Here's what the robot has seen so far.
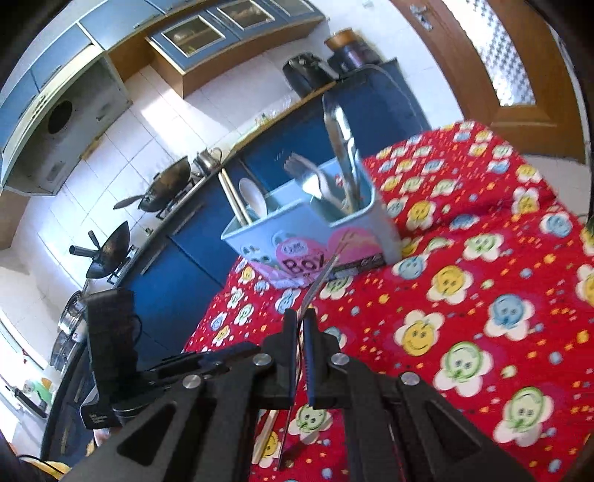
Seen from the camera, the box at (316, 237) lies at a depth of 224 mm.
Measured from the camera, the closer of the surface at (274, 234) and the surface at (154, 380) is the surface at (154, 380).
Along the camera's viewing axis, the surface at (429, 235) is 231 mm out.
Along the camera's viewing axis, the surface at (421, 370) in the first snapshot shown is 127 mm out.
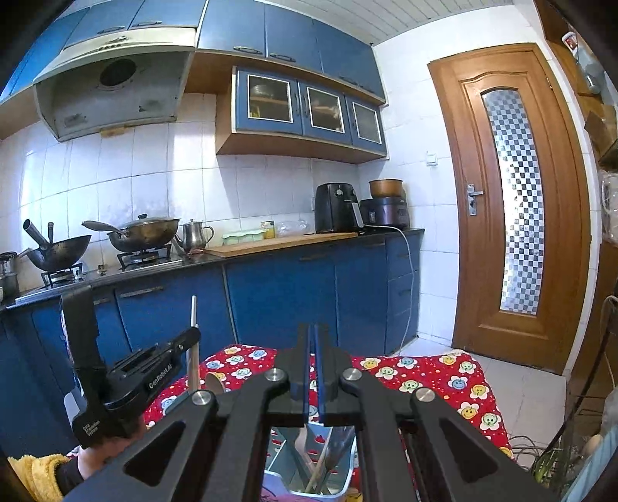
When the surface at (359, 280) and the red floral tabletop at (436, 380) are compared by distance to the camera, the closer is the red floral tabletop at (436, 380).
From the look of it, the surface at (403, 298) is 1383 mm from the camera.
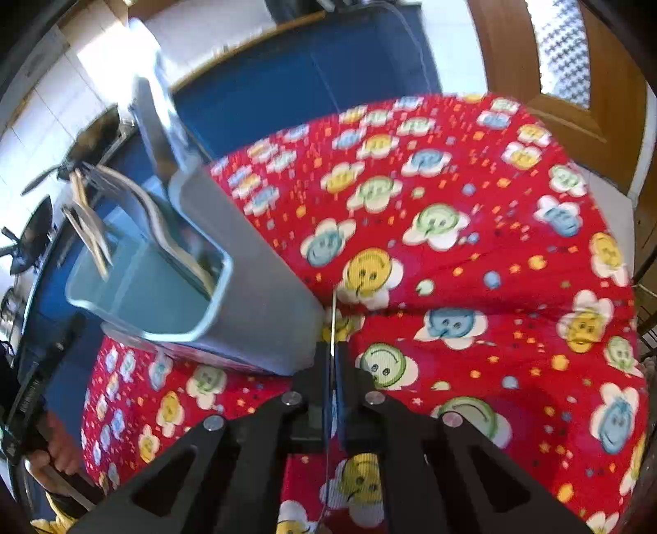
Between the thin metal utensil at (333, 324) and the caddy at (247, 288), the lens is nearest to the caddy.
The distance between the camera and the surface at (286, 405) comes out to 75 mm.
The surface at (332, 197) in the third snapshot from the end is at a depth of 238 mm.
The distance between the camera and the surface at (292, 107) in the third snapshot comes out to 661 mm.
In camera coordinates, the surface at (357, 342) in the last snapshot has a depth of 146 mm.
